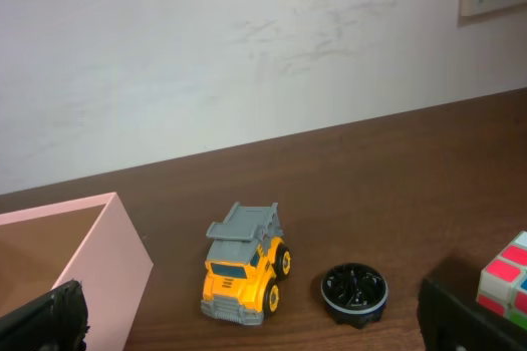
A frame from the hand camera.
If you want to line up with the colour cube, is it a left or a right move?
right
Is my end effector aligned on the yellow toy truck inside 5 cm? Answer yes or no.
no
How far ahead of the fingertips is the colour cube, measured along the gripper's pointing direction, in cm?
8.8
Still short of the yellow toy truck after the jaws advance 10 cm straight ahead? Answer yes or no.
yes
